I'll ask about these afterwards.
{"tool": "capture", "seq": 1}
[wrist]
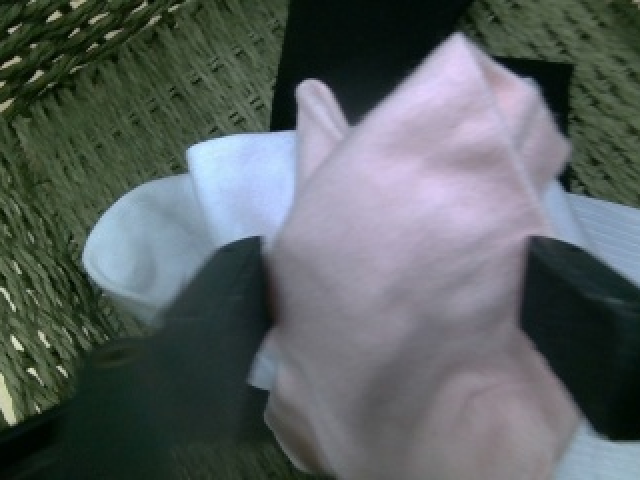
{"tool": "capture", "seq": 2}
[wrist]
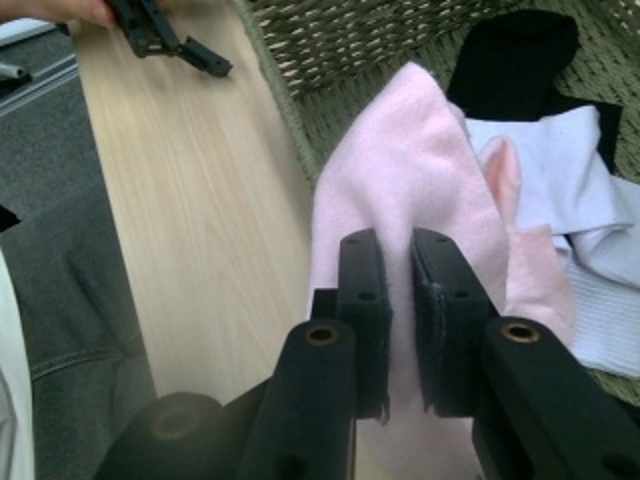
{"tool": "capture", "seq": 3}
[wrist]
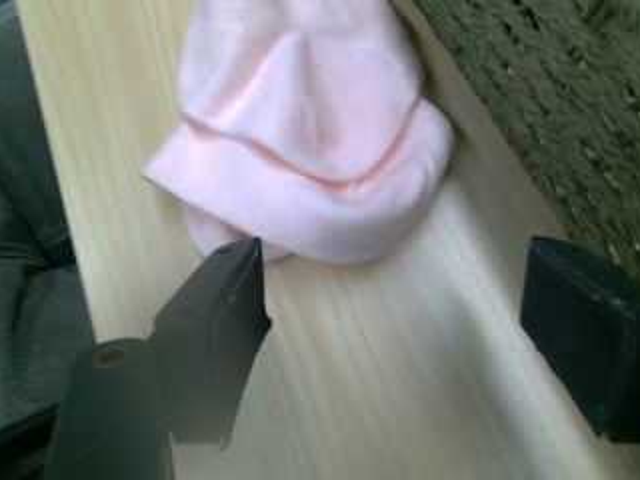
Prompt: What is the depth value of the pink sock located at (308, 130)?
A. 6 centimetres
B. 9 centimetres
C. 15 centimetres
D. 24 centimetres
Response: C

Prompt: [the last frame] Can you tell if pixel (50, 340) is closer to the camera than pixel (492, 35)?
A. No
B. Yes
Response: A

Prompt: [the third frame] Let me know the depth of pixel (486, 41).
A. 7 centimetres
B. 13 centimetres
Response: B

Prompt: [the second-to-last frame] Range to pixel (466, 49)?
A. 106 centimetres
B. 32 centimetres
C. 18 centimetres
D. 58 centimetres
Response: B

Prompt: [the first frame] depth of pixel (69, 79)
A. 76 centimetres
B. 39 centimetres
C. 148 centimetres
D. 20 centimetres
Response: D

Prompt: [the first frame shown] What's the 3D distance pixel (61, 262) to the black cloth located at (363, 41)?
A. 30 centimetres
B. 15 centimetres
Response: B

